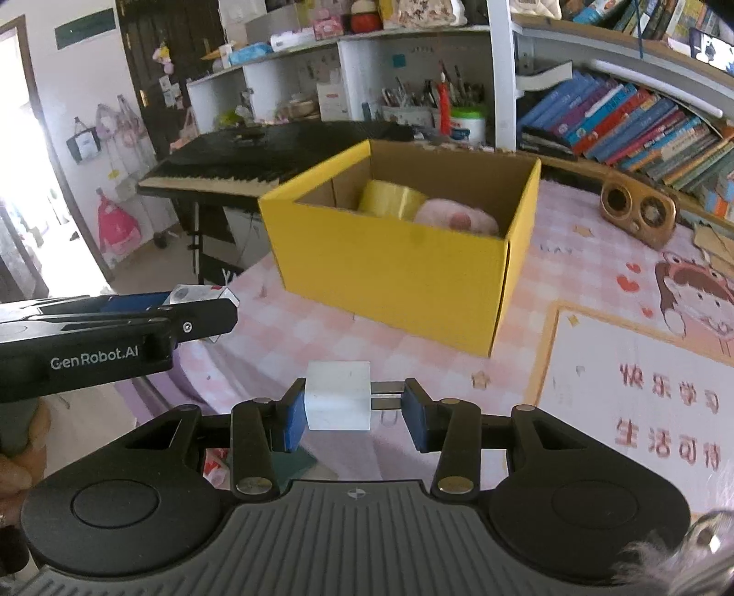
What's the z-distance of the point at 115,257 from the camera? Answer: About 1.97 meters.
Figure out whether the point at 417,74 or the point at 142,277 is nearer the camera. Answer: The point at 417,74.
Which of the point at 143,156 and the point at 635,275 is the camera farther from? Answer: The point at 143,156.
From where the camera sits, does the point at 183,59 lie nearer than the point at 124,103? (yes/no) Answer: Yes.
